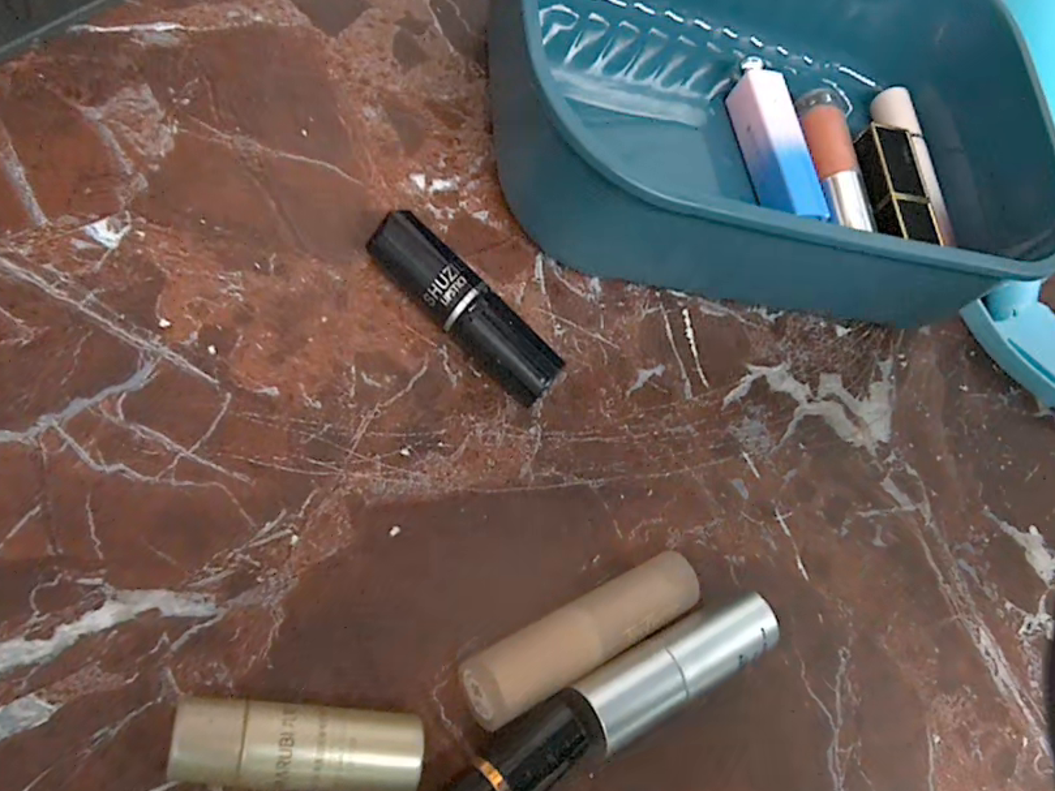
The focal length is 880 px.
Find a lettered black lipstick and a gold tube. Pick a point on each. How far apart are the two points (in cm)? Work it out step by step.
Lettered black lipstick: pixel (464, 309), depth ≈ 29.2 cm
Gold tube: pixel (292, 746), depth ≈ 22.4 cm
Difference across the image ≈ 12.3 cm
Depth difference = 29.2 - 22.4 = 6.8 cm
Total distance = √(difference across the image² + depth difference²) = √(12.3² + 6.8²) = 14.1 cm
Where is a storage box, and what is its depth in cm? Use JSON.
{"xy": [644, 259], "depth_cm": 31.5}
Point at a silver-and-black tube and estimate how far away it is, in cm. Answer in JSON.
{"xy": [554, 764], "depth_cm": 24.9}
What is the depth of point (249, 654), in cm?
24.6
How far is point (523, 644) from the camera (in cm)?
26.0
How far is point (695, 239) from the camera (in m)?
0.301
